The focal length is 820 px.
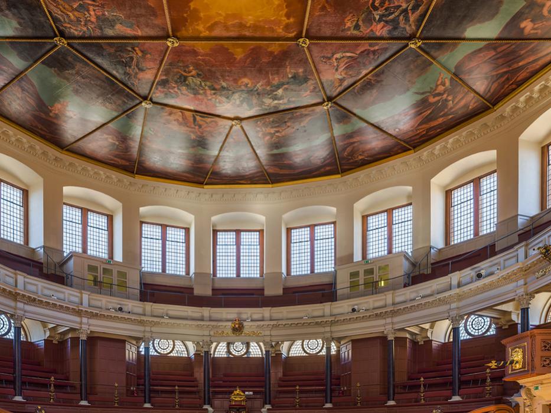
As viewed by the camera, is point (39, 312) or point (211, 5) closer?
point (211, 5)

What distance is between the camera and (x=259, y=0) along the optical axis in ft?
78.2

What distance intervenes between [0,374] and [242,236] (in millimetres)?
14402

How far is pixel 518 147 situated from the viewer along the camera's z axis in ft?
95.1

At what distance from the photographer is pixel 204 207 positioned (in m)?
38.5

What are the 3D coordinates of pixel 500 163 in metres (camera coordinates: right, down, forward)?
(8.05, -1.54, 29.77)

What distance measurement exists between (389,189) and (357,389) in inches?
336

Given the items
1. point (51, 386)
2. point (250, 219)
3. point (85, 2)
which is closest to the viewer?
point (85, 2)

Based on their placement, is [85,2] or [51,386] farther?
[51,386]

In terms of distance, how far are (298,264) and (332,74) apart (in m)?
12.4

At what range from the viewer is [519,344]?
22.0 meters

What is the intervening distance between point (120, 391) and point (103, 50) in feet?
46.8

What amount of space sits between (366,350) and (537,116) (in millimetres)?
11768

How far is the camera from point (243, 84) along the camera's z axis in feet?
96.0

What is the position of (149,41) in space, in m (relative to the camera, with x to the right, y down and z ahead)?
(-3.96, -5.21, 25.65)

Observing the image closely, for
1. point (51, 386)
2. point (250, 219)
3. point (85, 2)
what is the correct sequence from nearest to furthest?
point (85, 2)
point (51, 386)
point (250, 219)

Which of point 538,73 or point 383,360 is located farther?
point 383,360

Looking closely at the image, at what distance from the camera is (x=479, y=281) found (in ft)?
92.5

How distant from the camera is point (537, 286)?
25376 millimetres

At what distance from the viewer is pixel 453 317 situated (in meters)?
29.7

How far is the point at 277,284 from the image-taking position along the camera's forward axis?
37.8 meters

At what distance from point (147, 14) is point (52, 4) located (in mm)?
2750

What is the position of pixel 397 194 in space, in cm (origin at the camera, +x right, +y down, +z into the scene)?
(524, -52, 3569)
